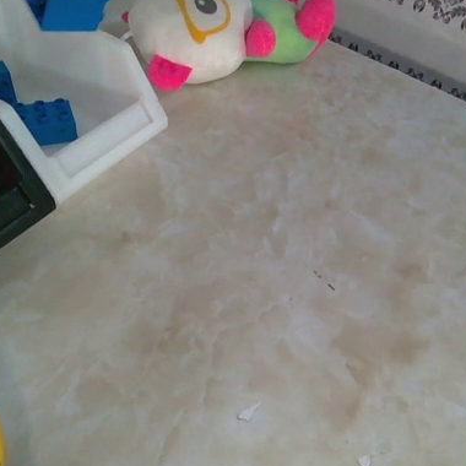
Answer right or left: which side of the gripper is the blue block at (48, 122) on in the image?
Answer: left
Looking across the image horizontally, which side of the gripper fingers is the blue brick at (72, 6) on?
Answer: left
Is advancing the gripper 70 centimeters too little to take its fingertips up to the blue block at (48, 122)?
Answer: no
